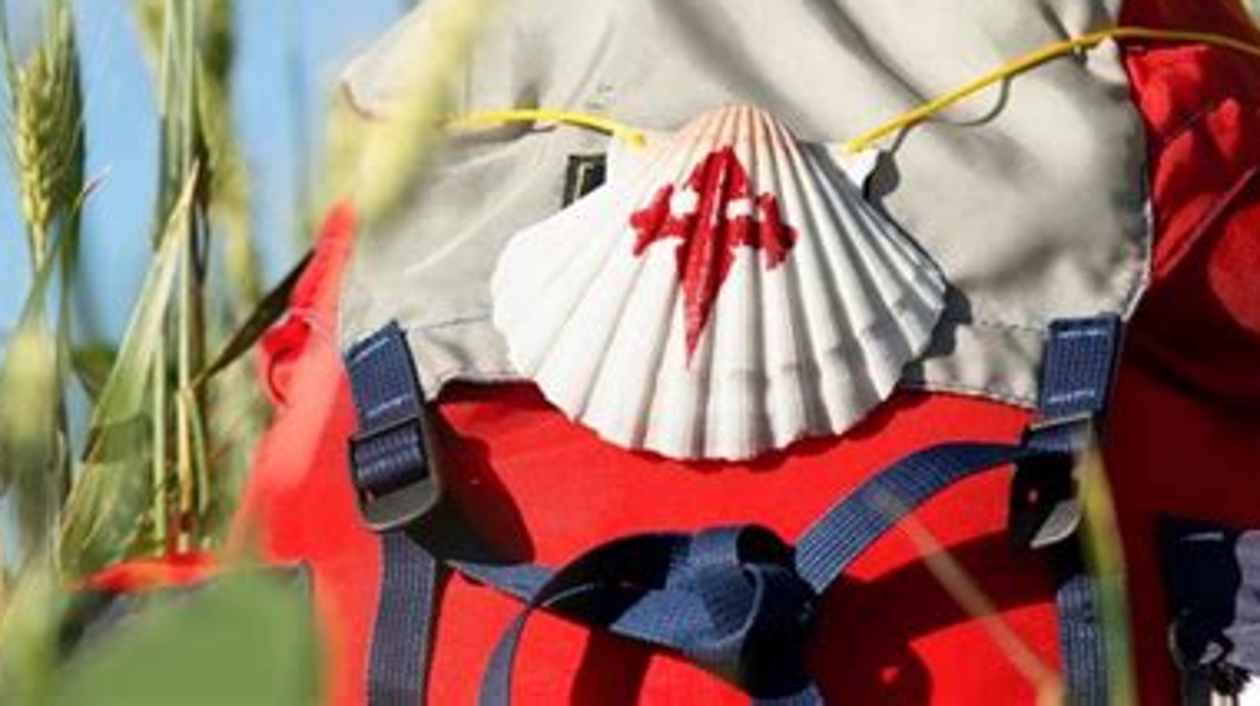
1. Could you check which is nearer to the camera, the wheat stem at column 193, row 157 or the scallop shell?
a: the wheat stem
b: the scallop shell
b
2. Jaw opening for the scallop shell?
a: 11.8 centimetres
b: 25.5 centimetres
a
3. Work out how far the wheat stem at column 193, row 157 is from the wheat stalk at column 223, row 107.
a: 22.4 centimetres
b: 10.9 centimetres
c: 5.3 centimetres
d: 2.6 centimetres
b
4. The scallop shell at column 717, row 293 to the plastic buckle at column 1049, row 485, how far?
a: 6.0 centimetres
b: 10.5 centimetres
c: 3.4 centimetres
d: 2.0 centimetres
b
5. Which is nearer to the camera, would you say: the wheat stalk at column 223, row 107 or the plastic buckle at column 1049, row 485?
a: the wheat stalk
b: the plastic buckle
b
6. what depth is the yellow cord at column 926, row 107 at
a: 167.0 centimetres
b: 107.4 centimetres
b
